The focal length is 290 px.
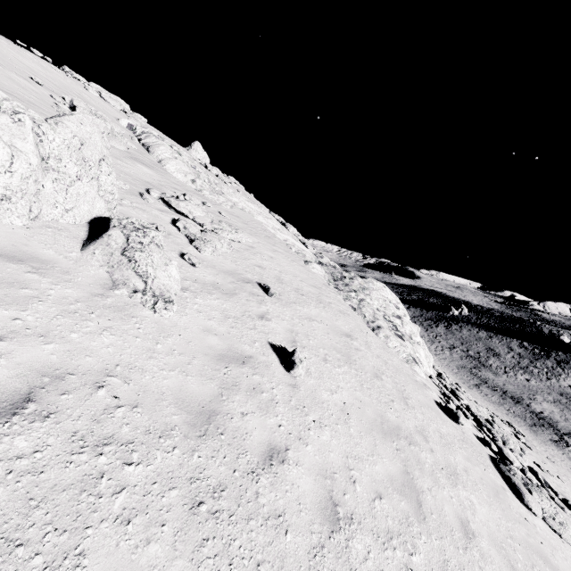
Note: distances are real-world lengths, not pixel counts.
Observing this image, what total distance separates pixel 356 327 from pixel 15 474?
37.5 ft

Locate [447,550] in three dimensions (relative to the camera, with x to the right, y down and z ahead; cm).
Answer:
(265, 435, 468)

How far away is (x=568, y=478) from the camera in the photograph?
69.6 feet

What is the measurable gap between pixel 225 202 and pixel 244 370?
15.0m

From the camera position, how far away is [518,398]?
40.2 meters

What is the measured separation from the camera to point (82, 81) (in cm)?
2288

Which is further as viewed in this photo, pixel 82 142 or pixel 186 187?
pixel 186 187

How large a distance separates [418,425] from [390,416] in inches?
55.4

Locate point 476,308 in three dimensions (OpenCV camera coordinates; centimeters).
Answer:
(5245, 624, 7825)

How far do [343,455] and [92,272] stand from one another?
596 centimetres

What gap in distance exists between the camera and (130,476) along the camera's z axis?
10.2 ft

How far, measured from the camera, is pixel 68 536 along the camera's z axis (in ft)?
8.11

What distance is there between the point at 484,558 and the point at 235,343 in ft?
19.6

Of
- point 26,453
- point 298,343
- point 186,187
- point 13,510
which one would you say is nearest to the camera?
point 13,510

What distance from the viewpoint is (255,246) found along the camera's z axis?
14.2 meters

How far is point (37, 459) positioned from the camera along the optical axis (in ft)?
9.21

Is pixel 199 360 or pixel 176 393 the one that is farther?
pixel 199 360

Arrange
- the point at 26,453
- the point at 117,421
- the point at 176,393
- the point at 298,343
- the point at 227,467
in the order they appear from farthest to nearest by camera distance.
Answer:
1. the point at 298,343
2. the point at 176,393
3. the point at 227,467
4. the point at 117,421
5. the point at 26,453

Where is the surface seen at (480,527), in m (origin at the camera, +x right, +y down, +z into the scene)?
(3.94, 4.90, 5.78)

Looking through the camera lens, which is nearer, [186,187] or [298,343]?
[298,343]

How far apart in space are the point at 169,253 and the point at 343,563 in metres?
7.59

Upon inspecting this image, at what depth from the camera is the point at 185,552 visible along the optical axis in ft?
9.21

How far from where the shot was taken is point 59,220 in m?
6.44
